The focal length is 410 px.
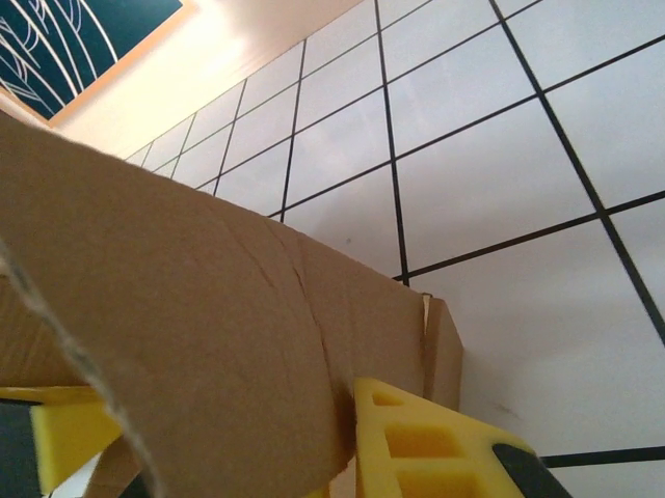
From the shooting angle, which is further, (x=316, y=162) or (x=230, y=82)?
(x=230, y=82)

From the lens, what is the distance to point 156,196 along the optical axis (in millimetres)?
60

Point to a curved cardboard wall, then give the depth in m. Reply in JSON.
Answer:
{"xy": [209, 332], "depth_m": 0.056}

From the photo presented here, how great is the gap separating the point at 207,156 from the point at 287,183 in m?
0.183

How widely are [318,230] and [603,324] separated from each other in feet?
0.605

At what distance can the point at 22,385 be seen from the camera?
17.0 centimetres

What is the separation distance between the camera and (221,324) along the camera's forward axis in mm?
58

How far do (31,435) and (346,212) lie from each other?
0.689ft

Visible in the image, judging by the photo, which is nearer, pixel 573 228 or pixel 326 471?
pixel 326 471

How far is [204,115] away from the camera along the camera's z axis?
578mm

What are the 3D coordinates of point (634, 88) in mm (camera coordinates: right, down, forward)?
(159, -87, 214)

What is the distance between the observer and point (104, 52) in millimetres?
540

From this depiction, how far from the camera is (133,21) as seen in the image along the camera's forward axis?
1.665 ft

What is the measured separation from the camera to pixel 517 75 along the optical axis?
26.8 cm

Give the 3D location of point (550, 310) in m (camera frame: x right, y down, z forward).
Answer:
(0.096, 0.025, 0.179)

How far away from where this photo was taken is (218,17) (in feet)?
1.641

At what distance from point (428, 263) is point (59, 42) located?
582 millimetres

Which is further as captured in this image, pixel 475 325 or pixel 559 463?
pixel 475 325
